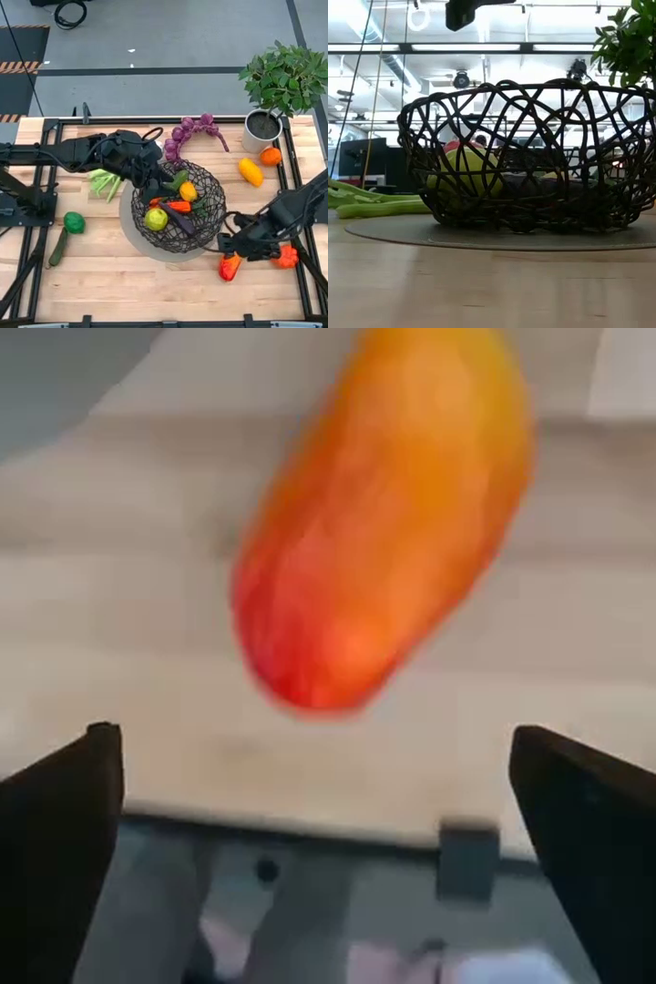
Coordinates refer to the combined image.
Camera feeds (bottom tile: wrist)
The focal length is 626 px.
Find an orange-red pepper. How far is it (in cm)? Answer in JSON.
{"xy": [379, 503], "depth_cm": 13.6}
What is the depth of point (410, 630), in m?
0.15
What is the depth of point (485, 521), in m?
0.14
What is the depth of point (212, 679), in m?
0.26
